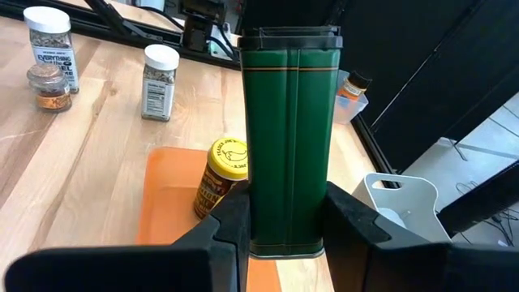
How long is the dark green rectangular tin?
81mm
I'm curious how wide the dark green rectangular tin is.
27mm
how far away is the dark green rectangular tin from the camera in this shot
85mm
